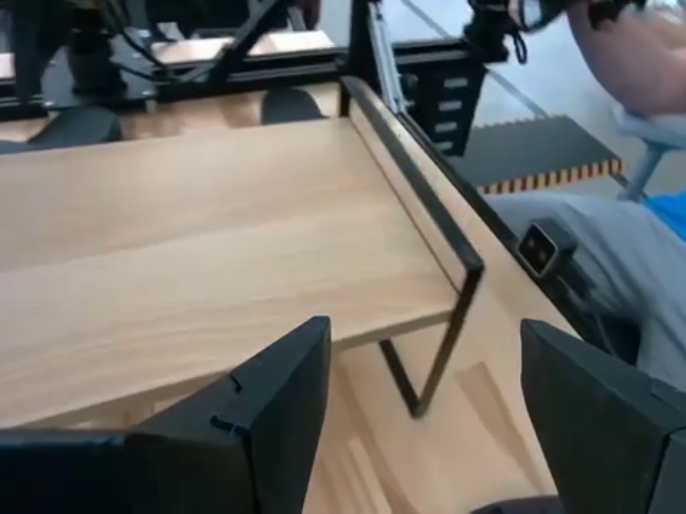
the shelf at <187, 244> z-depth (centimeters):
26.6
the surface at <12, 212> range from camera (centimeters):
27.6
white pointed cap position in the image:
not in the image
